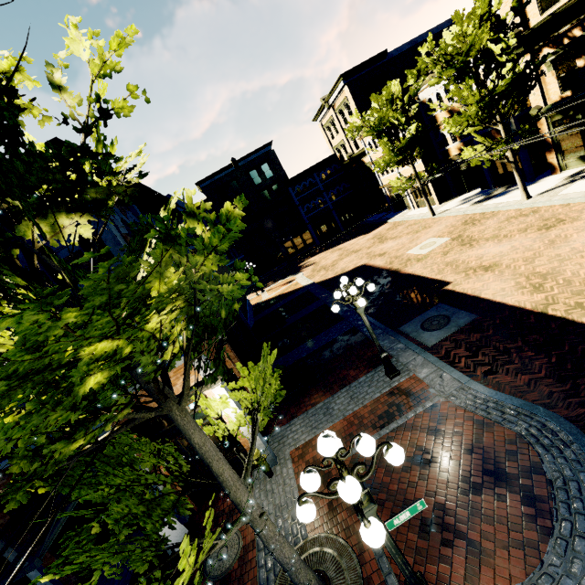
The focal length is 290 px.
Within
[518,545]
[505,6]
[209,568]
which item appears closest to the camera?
[518,545]

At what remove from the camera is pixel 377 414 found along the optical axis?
8.36 meters

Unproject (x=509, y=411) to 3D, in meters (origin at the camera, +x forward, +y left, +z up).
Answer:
(6.54, -4.85, -2.67)

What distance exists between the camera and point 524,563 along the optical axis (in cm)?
444

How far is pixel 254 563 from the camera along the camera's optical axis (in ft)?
21.0

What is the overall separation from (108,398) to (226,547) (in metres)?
6.39

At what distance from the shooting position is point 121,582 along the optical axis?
303 inches

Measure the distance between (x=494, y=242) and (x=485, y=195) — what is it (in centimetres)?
967

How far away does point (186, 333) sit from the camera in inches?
149

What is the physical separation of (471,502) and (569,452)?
6.60ft

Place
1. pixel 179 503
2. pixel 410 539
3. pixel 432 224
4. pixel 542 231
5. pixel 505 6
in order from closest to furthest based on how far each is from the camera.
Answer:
1. pixel 179 503
2. pixel 410 539
3. pixel 542 231
4. pixel 505 6
5. pixel 432 224

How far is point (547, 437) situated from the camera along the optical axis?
5.73 metres

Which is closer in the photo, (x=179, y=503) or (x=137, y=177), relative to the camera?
(x=179, y=503)

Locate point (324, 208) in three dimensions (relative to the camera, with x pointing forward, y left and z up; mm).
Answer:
(41438, -4467, 11849)

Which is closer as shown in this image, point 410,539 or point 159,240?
point 159,240

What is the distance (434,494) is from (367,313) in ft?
30.6

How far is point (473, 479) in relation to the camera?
5.73m

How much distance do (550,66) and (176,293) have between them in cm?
2302

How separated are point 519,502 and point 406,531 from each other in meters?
2.04

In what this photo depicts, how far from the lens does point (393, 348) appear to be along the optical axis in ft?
35.1

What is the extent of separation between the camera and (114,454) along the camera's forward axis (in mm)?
4434

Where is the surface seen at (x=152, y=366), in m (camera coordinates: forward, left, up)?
(3.47, 1.66, -0.87)

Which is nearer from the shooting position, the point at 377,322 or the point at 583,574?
the point at 583,574
